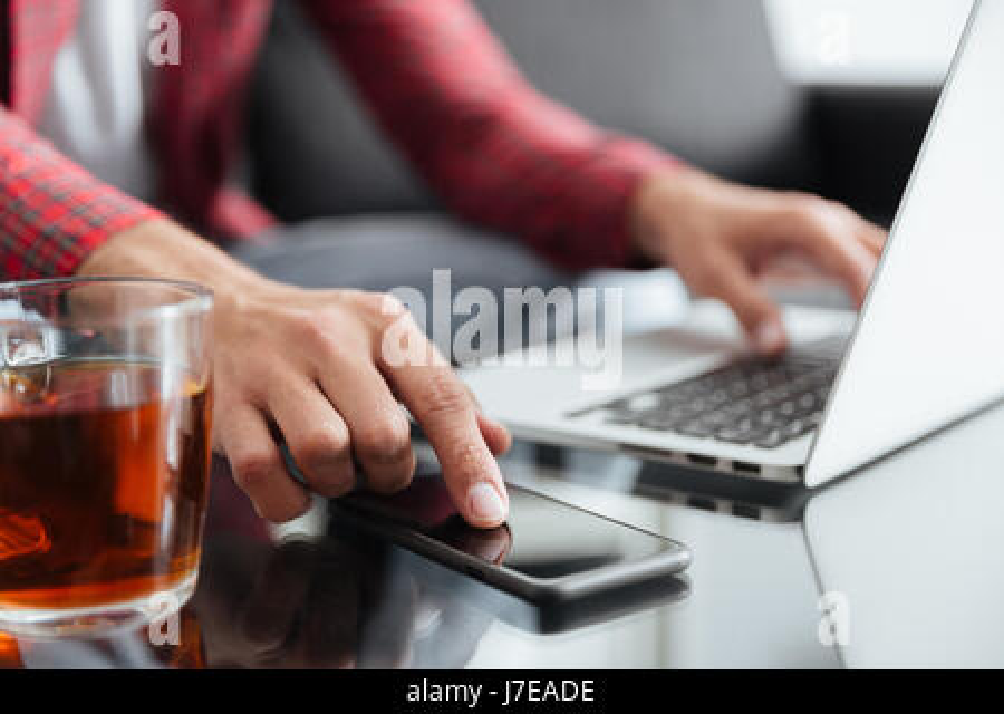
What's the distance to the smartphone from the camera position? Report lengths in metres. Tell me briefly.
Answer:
Its depth is about 0.614 m.
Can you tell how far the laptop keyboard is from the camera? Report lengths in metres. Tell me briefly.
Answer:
0.782 m from the camera.
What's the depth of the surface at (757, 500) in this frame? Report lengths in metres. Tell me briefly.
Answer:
The camera is 0.684 m from the surface at (757, 500).
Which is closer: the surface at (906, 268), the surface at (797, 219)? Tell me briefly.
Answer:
The surface at (906, 268).
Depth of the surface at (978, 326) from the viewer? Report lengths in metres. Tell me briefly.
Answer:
About 0.727 m.
